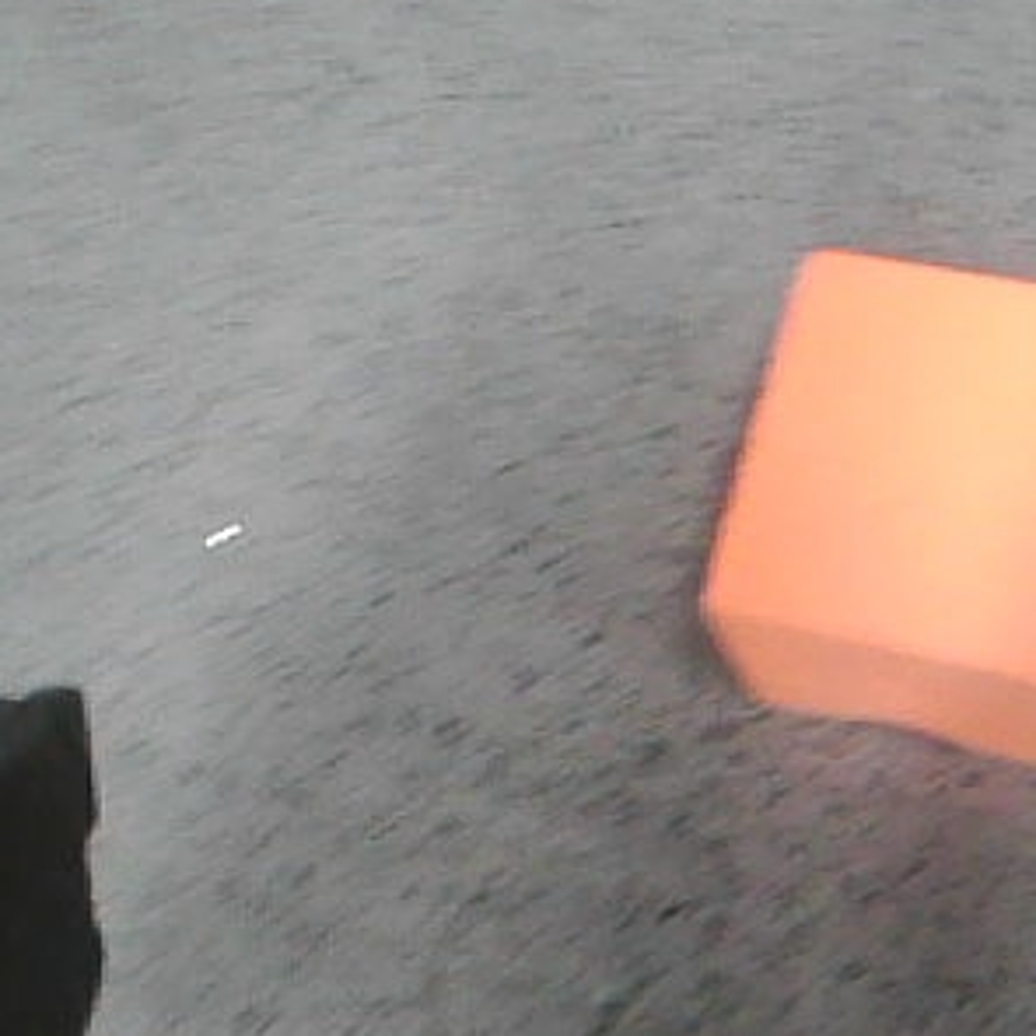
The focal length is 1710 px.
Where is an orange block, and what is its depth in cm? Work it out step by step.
Pixel: (960, 463)
Endpoints: (905, 723), (993, 277)
Size in the image = √((993 - 905)² + (723 - 277)²) = 455 px
Actual size ≈ 7.2 cm
Distance from the camera = focal length × actual size / size in the image = 1710 × 7.2 / 455 = 27.1 cm
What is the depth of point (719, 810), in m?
0.30
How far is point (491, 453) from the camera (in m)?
0.33
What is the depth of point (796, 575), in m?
0.25
